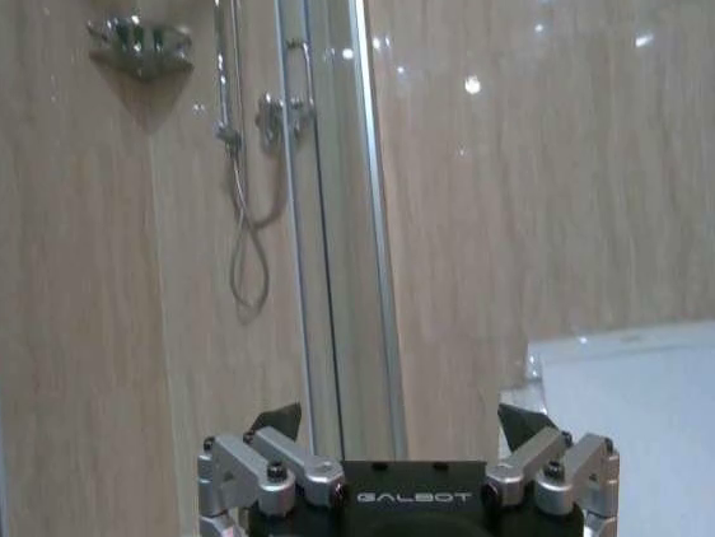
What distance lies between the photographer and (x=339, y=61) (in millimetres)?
1373

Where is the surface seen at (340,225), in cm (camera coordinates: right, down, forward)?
(-5.2, -10.4, 134.4)

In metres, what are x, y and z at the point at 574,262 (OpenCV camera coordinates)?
(0.606, -0.013, 1.118)

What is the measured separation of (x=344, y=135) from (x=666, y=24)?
0.924 m

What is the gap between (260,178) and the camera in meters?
1.457

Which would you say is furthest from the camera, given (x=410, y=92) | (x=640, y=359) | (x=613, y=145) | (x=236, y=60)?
(x=236, y=60)

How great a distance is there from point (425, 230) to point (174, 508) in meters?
1.196

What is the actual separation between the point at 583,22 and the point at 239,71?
1.103 meters

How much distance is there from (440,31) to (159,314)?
1245 mm

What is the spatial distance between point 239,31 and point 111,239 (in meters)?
0.693

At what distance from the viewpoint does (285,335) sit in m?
1.409

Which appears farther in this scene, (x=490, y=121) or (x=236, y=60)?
(x=236, y=60)

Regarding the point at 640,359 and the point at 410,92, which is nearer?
the point at 640,359

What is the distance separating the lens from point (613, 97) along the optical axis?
3.587 feet

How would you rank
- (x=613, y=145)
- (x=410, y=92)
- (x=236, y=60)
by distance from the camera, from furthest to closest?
1. (x=236, y=60)
2. (x=410, y=92)
3. (x=613, y=145)

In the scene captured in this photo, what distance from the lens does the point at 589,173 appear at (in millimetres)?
1110

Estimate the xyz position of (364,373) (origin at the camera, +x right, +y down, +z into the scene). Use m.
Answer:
(0.025, 0.248, 1.309)

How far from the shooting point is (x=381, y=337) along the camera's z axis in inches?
50.72

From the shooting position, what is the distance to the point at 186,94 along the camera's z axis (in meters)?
1.565

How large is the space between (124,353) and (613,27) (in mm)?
1680

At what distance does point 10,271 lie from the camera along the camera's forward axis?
3.703 ft

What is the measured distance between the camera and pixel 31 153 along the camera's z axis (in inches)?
47.92

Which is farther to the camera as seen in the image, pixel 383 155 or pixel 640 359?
pixel 383 155
